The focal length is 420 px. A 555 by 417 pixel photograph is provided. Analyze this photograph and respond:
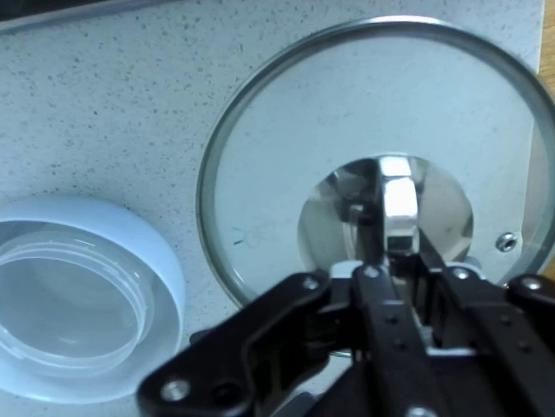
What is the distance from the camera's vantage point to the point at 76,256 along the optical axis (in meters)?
0.286

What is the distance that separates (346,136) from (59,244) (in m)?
0.205

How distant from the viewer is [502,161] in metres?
0.194

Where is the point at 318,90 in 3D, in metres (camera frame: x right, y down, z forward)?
(0.018, -0.052, 0.186)

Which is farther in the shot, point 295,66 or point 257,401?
point 295,66

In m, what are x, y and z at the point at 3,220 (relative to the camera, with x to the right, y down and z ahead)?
(-0.169, 0.008, 0.278)

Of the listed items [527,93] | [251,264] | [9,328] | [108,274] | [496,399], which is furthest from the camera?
[9,328]

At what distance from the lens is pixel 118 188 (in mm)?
342

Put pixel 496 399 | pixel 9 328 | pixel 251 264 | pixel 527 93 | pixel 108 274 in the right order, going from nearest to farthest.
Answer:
pixel 496 399 < pixel 527 93 < pixel 251 264 < pixel 108 274 < pixel 9 328

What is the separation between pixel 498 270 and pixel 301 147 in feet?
0.400

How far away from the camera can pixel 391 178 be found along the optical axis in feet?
0.515

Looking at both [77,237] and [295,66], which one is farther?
[77,237]

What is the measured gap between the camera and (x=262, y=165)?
0.199 m

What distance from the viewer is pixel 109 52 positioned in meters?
0.294

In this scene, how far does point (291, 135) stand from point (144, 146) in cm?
16.9

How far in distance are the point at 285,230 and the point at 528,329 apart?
0.134m

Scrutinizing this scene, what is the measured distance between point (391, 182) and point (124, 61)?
222mm

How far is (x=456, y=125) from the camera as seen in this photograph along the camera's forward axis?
190mm

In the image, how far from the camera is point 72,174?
33.6 centimetres

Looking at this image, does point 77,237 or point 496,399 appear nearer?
point 496,399

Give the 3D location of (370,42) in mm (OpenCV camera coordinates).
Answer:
(40, -70, 177)

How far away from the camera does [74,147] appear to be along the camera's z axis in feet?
1.070

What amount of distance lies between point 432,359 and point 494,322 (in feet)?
0.057
